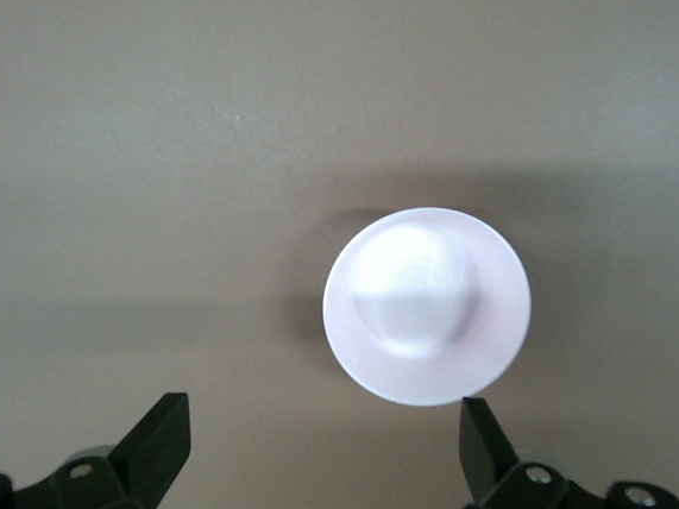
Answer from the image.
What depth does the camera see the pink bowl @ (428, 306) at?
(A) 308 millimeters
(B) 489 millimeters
A
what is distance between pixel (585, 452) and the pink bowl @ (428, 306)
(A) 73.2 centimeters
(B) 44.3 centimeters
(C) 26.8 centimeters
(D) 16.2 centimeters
D
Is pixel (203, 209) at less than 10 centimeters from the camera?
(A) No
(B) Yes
A
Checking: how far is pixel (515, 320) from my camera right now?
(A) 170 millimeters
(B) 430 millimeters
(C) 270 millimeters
C
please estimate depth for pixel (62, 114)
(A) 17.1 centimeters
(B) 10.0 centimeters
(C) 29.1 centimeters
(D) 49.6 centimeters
C
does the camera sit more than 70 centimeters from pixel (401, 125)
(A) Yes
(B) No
B
